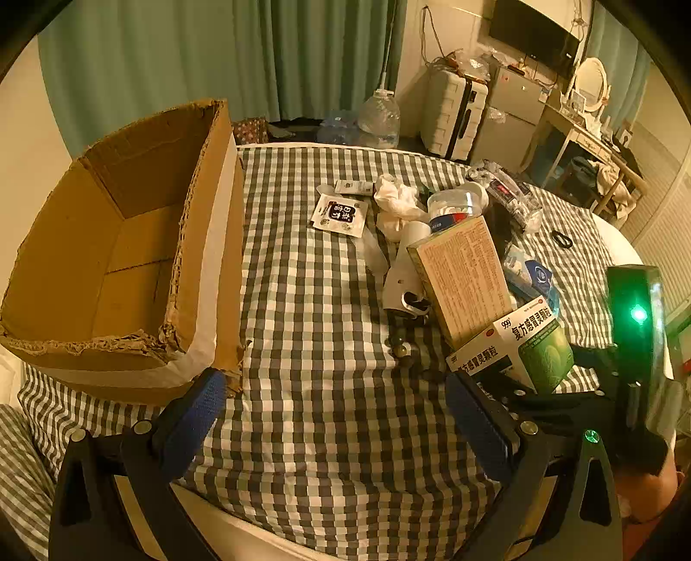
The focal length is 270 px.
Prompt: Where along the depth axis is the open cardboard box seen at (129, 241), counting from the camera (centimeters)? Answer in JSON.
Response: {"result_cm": 29.9}

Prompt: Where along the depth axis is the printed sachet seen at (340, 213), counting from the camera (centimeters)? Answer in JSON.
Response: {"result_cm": 32.7}

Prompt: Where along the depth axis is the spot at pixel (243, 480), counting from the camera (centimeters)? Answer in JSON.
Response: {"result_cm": 17.4}

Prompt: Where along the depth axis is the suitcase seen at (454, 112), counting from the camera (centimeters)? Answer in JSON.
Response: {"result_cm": 104.0}

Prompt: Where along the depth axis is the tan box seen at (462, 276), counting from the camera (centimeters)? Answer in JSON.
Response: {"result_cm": 21.4}

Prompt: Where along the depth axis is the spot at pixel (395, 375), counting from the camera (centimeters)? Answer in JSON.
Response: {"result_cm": 23.2}

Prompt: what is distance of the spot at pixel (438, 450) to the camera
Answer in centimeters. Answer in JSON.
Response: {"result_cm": 19.2}

